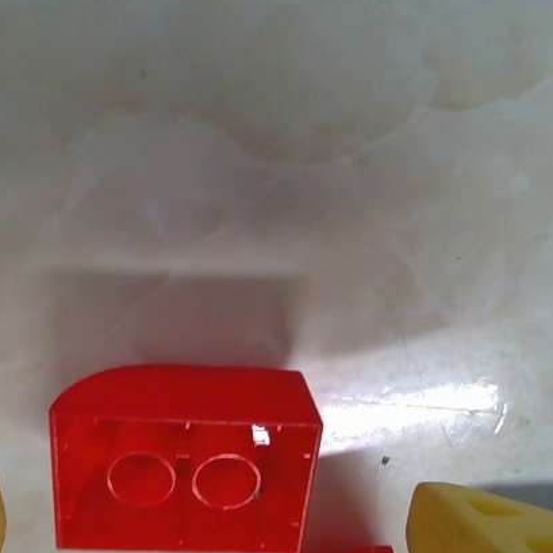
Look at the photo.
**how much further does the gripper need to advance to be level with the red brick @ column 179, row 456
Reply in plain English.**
Approximately 0.7 centimeters.

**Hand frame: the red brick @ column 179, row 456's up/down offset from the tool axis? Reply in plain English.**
0.5 centimeters up.

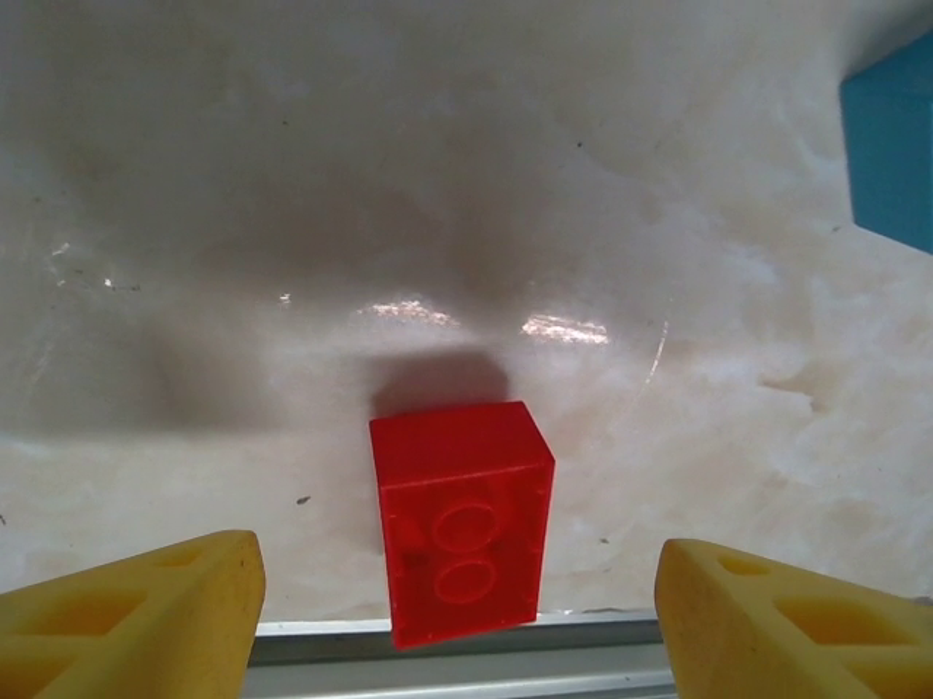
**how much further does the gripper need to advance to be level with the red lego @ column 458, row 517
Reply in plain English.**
Approximately 1.3 centimeters.

